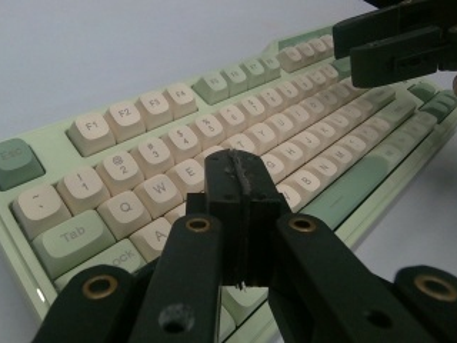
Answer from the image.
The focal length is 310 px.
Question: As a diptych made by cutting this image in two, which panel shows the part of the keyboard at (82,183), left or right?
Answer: left

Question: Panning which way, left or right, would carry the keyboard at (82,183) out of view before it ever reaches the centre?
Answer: right

